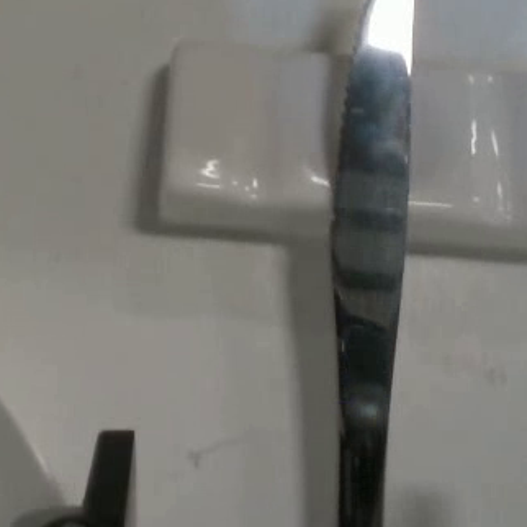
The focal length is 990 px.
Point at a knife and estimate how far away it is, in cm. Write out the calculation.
Location: (367, 283)
Edge pixels: (332, 271), (401, 274)
Span in the image = sqrt((401 - 332)^2 + (274 - 271)^2) = 69 px
Actual span: about 1.6 cm
Depth = focal length * actual span / span in the image = 990 * 1.6 / 69 = 23.0 cm
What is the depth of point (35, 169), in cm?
24.9
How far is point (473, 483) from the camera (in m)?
0.240
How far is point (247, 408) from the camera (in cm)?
24.0
